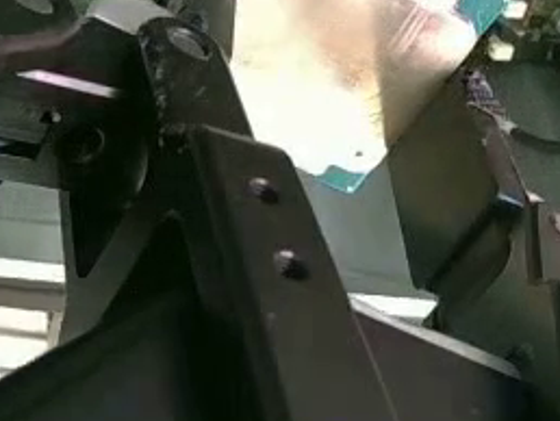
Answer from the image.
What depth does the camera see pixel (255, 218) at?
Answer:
8.2 centimeters
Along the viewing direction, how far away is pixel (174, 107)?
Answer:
9.8 centimeters
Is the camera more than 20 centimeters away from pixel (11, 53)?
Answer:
no
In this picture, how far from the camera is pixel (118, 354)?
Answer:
7.2 centimeters
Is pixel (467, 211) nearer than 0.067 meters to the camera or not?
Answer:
no
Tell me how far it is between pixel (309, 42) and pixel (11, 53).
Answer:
6.2 centimeters
